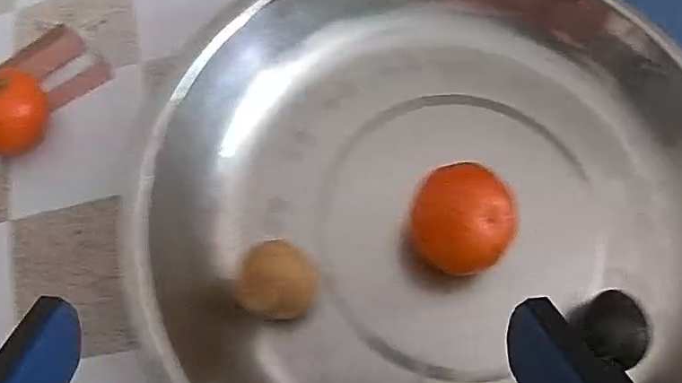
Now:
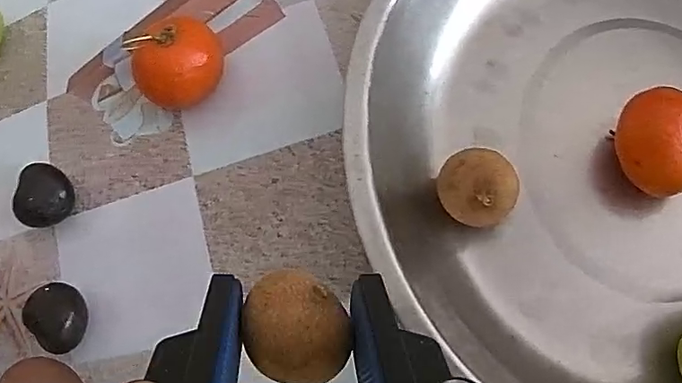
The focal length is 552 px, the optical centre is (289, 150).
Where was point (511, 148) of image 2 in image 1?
[308, 220]
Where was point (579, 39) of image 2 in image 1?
[395, 114]
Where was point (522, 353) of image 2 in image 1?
out of view
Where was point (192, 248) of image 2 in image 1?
[0, 288]
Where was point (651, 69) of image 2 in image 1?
[474, 144]
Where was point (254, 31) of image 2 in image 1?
[83, 90]
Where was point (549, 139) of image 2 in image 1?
[347, 212]
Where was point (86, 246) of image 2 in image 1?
out of view
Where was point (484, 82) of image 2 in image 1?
[286, 152]
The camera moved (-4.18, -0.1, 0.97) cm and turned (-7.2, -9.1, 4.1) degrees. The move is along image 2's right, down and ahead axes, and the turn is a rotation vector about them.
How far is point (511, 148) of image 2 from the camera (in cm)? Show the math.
In image 1: (308, 220)
Lens distortion: too large to triangulate
Depth by eye ≈ 18.7 cm
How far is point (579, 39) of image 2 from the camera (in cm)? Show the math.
In image 1: (395, 114)
Lens distortion: too large to triangulate
Depth by eye ≈ 19.6 cm
